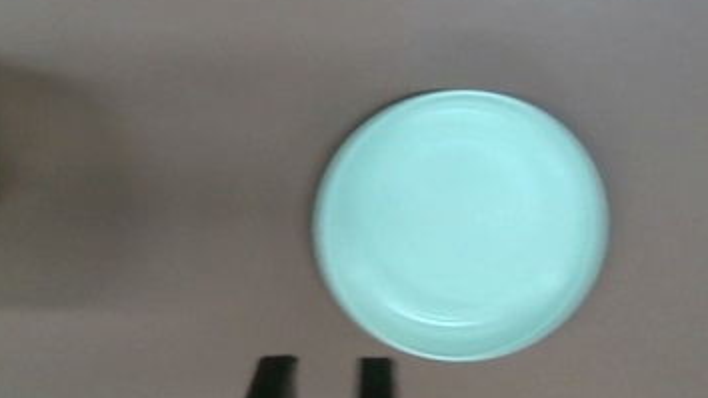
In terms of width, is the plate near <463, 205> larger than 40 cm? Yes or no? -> No
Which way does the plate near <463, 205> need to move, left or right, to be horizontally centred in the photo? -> left
